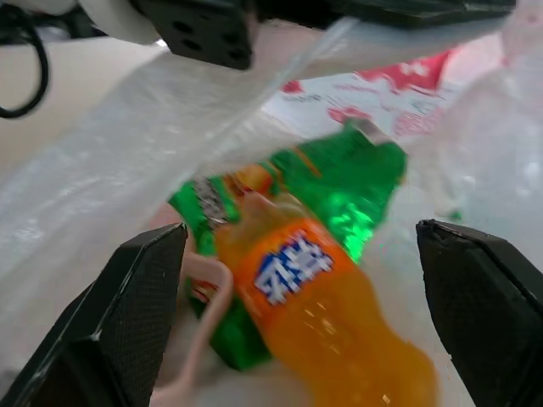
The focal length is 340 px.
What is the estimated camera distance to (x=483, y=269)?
0.07 m

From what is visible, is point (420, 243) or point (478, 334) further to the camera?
point (420, 243)

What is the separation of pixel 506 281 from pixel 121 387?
0.08 m

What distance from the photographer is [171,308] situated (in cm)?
8.4

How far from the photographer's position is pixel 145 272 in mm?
72

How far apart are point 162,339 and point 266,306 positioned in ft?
0.20

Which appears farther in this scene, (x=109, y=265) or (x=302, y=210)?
(x=302, y=210)

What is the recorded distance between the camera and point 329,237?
14.6cm

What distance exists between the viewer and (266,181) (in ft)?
0.60

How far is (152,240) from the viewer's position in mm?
79

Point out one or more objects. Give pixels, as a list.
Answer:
- orange soda bottle (331, 315)
- shiny green packet (344, 181)

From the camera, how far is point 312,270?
133mm

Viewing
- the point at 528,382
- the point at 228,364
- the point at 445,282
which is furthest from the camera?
the point at 228,364

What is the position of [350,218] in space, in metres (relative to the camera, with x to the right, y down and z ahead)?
(0.041, 0.008, 0.167)

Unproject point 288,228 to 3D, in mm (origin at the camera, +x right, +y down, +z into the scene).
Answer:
(9, 11, 145)

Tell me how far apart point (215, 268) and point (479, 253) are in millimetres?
102

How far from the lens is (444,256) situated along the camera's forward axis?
0.274 feet
